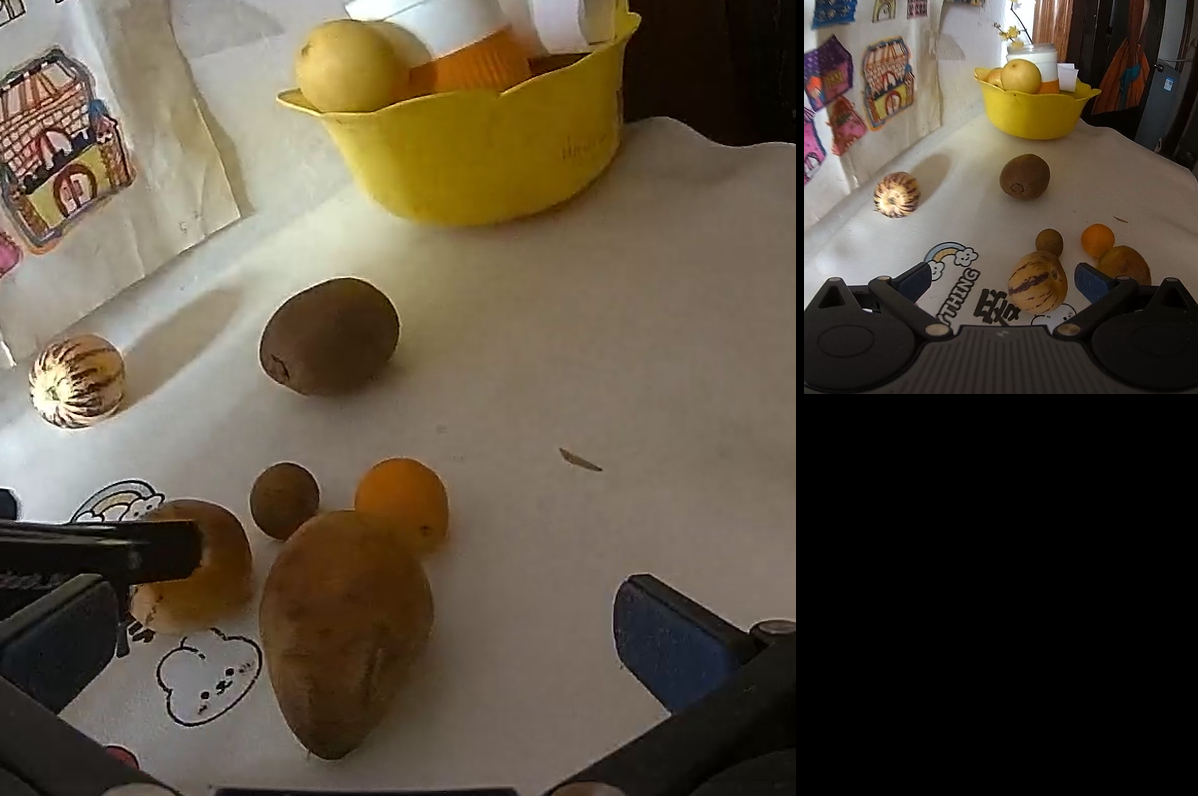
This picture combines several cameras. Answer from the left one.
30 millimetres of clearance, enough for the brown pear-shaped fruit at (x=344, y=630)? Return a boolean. False
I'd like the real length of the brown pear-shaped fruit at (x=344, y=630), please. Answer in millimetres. 71 millimetres
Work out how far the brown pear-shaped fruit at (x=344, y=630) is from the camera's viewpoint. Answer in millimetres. 208 millimetres
